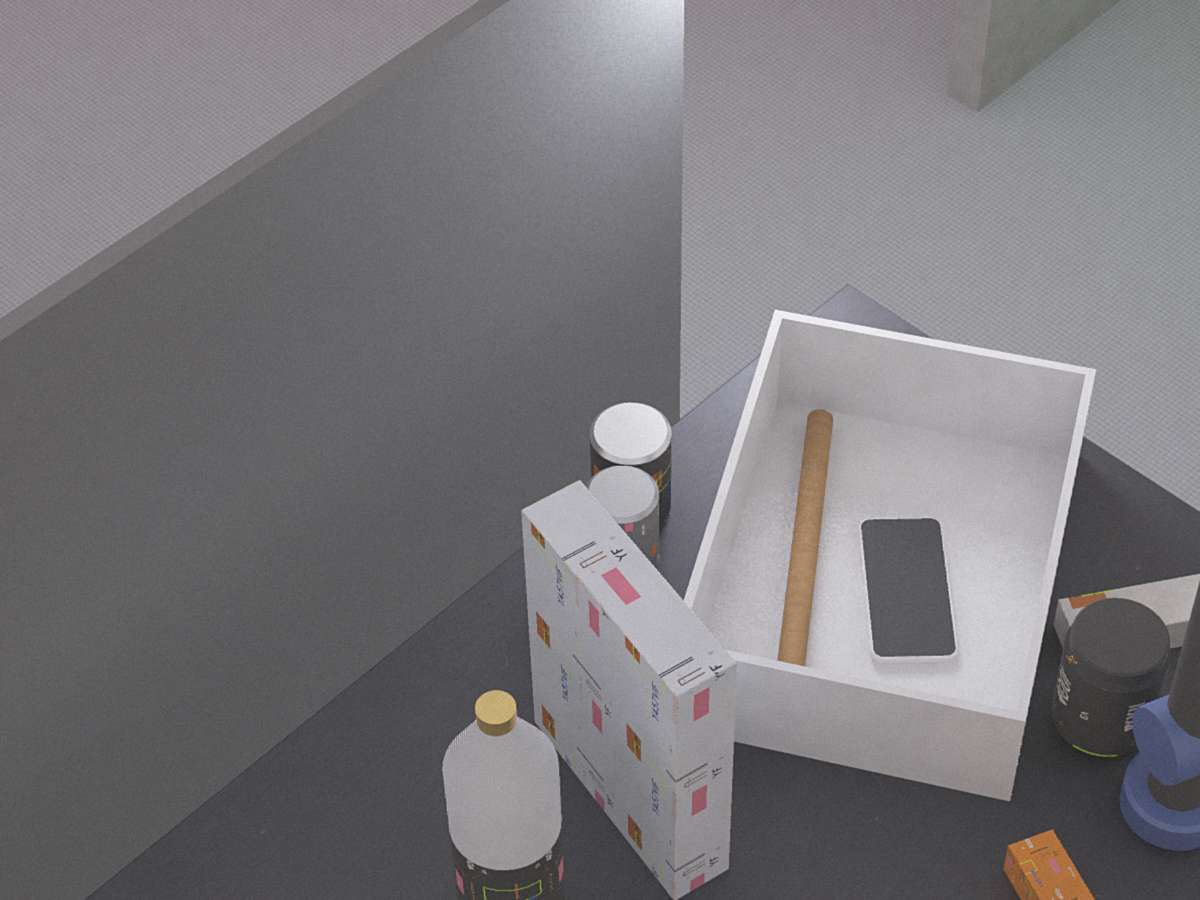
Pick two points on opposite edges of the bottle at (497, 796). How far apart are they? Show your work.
Actual span: about 8.5 cm
Edge pixels: (446, 799), (559, 793)
Span in pixels = sqrt((559 - 446)^2 + (799 - 793)^2) = 113 px
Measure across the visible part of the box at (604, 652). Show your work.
Actual span: about 27.1 cm
Edge pixels: (524, 549), (730, 814)
Span in pixels = sqrt((730 - 524)^2 + (814 - 549)^2) = 336 px
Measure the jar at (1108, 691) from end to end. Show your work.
Actual span: about 14.0 cm
Edge pixels: (1096, 754), (1128, 599)
Span in pixels = sqrt((1128 - 1096)^2 + (754 - 599)^2) = 158 px
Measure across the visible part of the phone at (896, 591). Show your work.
Actual span: about 7.6 cm
Edge pixels: (865, 594), (949, 586)
Span in pixels = sqrt((949 - 865)^2 + (594 - 586)^2) = 84 px
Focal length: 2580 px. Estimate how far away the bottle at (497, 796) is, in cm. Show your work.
Distance = focal length * actual span / span in pixels = 2580 * 8.5 / 113 = 194.1 cm
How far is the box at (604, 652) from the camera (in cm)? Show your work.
Distance = focal length * actual span / span in pixels = 2580 * 27.1 / 336 = 208.1 cm
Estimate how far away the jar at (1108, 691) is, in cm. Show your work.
Distance = focal length * actual span / span in pixels = 2580 * 14.0 / 158 = 228.6 cm
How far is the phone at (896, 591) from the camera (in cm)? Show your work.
Distance = focal length * actual span / span in pixels = 2580 * 7.6 / 84 = 233.4 cm
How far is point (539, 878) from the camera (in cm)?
201.3
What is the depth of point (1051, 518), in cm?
239.5
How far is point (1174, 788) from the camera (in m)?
2.13
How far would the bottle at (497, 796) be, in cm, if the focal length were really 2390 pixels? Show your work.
Distance = focal length * actual span / span in pixels = 2390 * 8.5 / 113 = 179.8 cm
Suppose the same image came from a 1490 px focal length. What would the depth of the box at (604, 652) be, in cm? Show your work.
Distance = focal length * actual span / span in pixels = 1490 * 27.1 / 336 = 120.2 cm
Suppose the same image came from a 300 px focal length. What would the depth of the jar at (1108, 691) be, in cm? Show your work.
Distance = focal length * actual span / span in pixels = 300 * 14.0 / 158 = 26.6 cm
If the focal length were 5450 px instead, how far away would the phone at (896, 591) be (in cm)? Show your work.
Distance = focal length * actual span / span in pixels = 5450 * 7.6 / 84 = 493.1 cm
